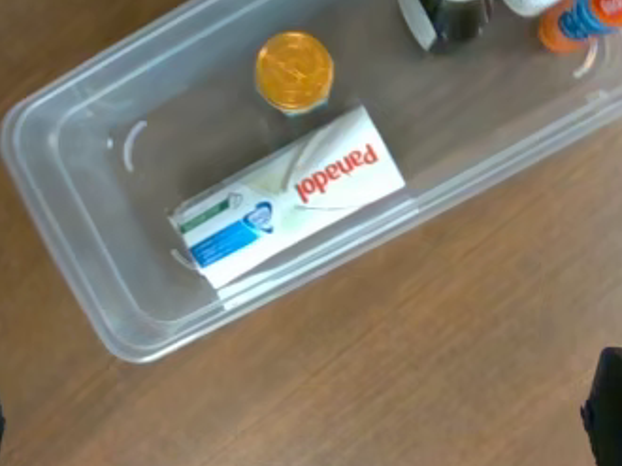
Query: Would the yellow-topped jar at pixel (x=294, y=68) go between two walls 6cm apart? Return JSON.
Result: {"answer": true}
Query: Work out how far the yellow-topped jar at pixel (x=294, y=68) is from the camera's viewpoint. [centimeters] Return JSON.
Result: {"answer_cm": 31.2}
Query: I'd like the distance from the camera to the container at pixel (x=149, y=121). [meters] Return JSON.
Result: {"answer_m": 0.372}
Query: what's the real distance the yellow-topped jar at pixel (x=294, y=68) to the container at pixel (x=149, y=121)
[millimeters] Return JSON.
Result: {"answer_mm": 109}
